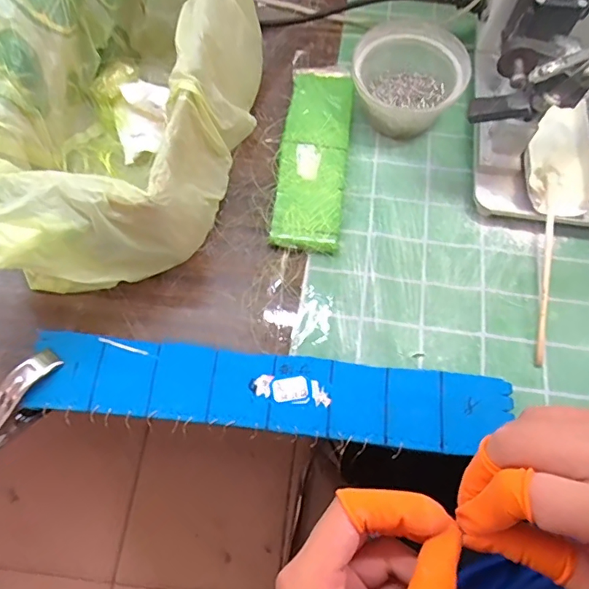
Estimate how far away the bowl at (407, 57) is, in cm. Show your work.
Endpoints: (352, 74), (471, 74)
Real size ≈ 10.7 cm
Size in the image = 471 − 352 = 119 px
Focal length ≈ 490 px
Distance from the camera = focal length × real size / size in the image = 490 × 10.7 / 119 = 44.1 cm
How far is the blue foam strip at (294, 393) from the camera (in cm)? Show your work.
Endpoints: (56, 372), (508, 420)
Real size ≈ 32.7 cm
Size in the image = √((508 − 56)² + (420 − 372)²) = 455 px
Distance from the camera = focal length × real size / size in the image = 490 × 32.7 / 455 = 35.2 cm
